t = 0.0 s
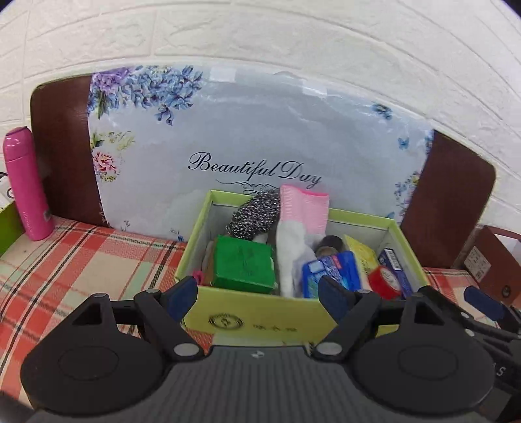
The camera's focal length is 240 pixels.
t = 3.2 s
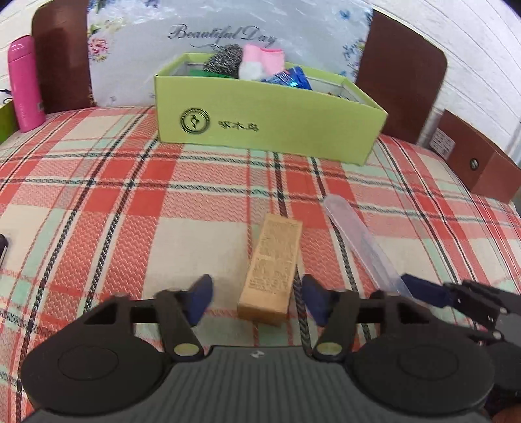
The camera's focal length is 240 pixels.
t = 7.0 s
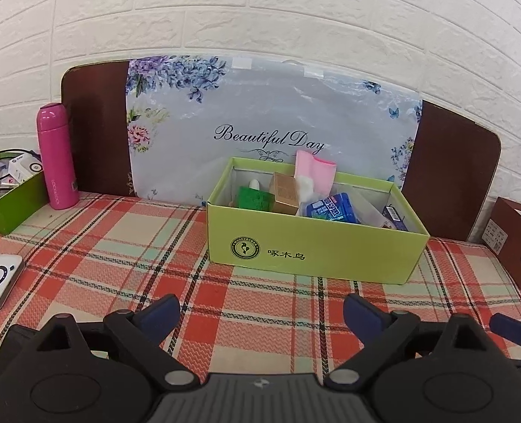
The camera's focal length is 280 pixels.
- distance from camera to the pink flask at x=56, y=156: 15.6 in
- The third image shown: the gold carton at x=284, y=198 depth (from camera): 13.4 in
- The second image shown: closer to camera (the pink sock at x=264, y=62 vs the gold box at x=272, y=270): the gold box
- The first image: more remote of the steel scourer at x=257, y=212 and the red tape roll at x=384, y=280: the steel scourer
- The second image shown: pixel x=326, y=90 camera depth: 14.5 in
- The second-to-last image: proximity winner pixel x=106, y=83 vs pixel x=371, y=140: pixel x=371, y=140
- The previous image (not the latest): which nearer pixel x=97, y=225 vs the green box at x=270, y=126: pixel x=97, y=225
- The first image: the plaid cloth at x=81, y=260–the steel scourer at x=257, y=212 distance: 10.6 in
